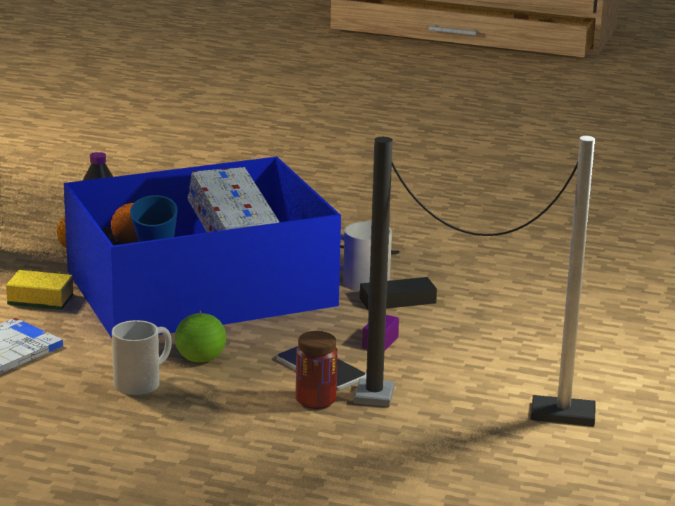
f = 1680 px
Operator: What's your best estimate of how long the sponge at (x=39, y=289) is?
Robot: around 0.11 metres
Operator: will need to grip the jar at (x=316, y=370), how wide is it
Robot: around 0.06 metres
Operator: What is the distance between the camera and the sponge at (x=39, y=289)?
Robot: around 2.86 metres
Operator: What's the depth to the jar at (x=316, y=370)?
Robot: around 2.54 metres
